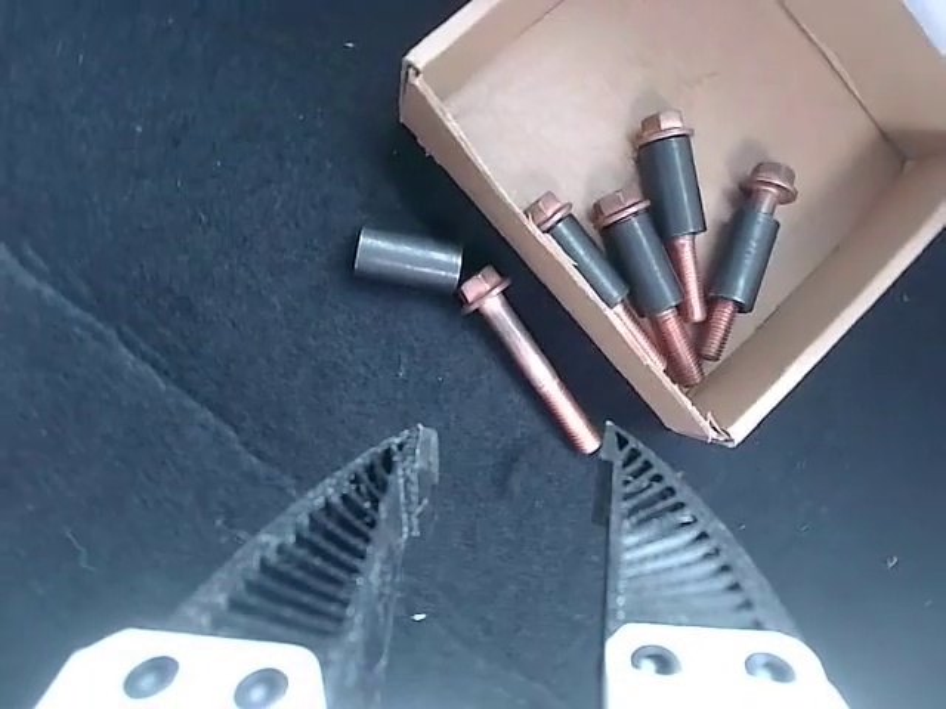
Left/right direction to push the cardboard box @ 708,67 to the loose copper bolt @ 529,362: left.
In the image, the cardboard box @ 708,67 is, relative to the dark grey sleeve @ 405,259, on the right.
Sliding the cardboard box @ 708,67 over to the dark grey sleeve @ 405,259 would move it in the image in this vertical direction: down.
